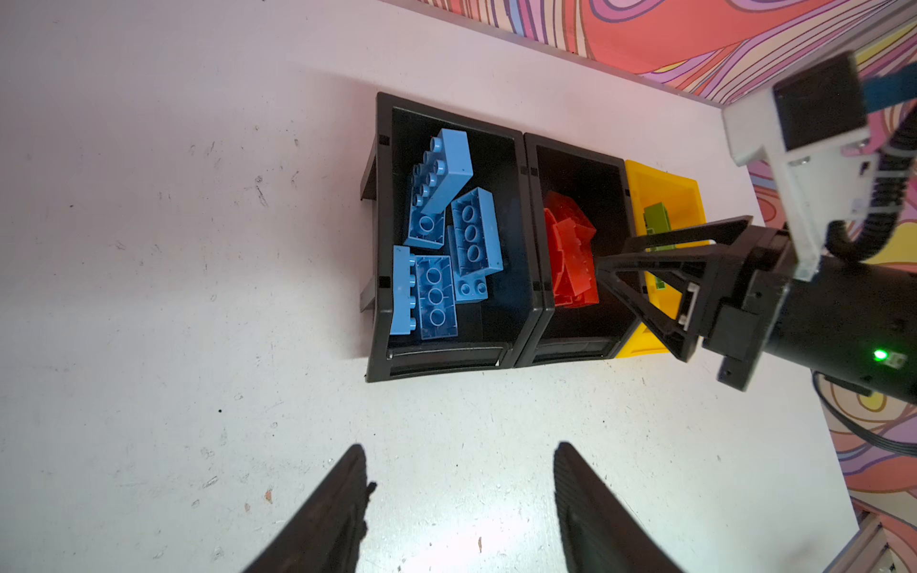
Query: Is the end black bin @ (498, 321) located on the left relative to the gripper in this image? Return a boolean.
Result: false
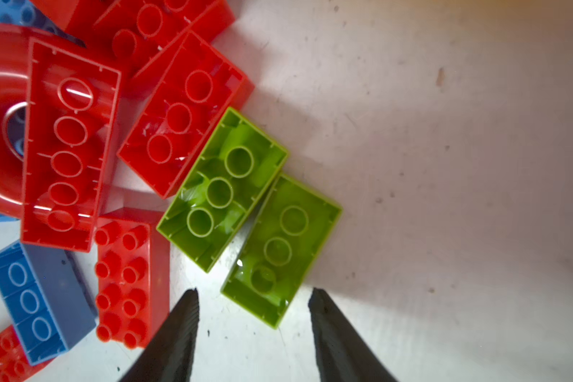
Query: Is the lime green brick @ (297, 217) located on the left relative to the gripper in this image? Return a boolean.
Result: false
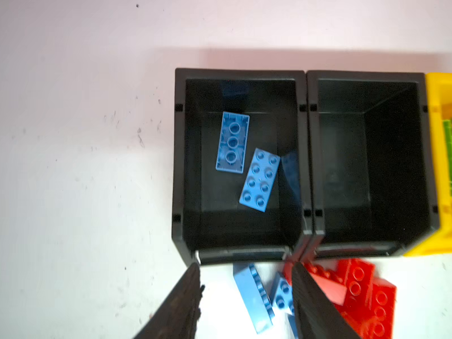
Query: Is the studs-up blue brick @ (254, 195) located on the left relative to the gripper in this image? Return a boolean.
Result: false
